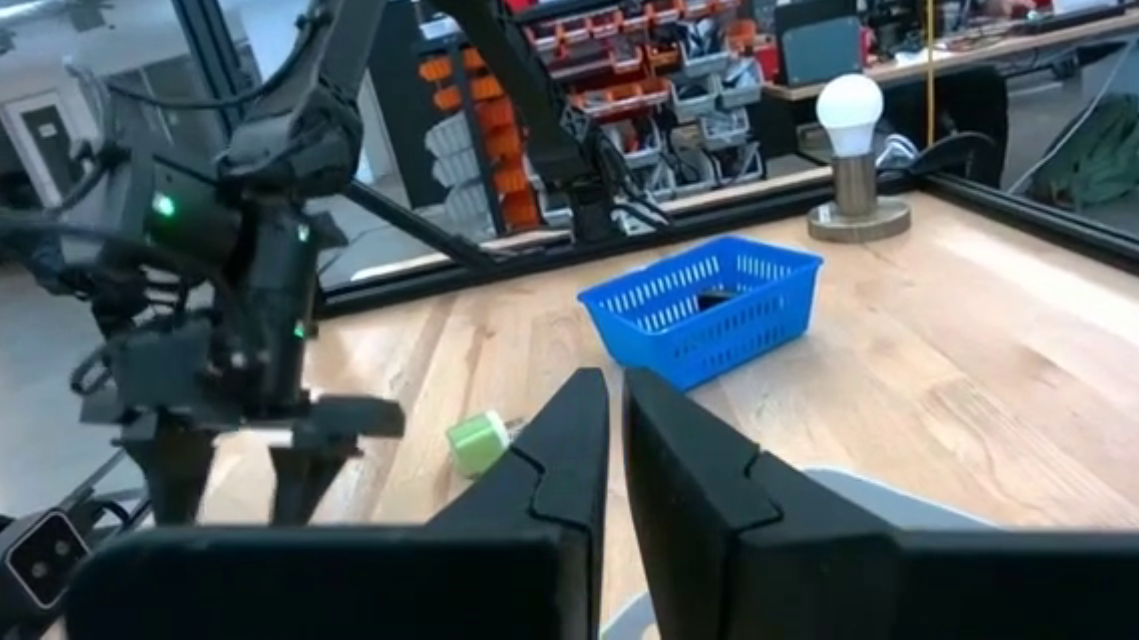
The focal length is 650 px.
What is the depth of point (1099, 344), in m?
0.389
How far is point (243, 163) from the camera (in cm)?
36.9
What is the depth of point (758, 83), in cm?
214.2
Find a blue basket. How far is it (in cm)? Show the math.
Location: (688, 342)
Endpoints: (607, 351), (817, 268)
Span in the image = sqrt((817 - 607)^2 + (351 - 268)^2) = 226 px
True span: about 16.2 cm
Distance = focal length * true span / span in the image = 650 * 16.2 / 226 = 46.6 cm
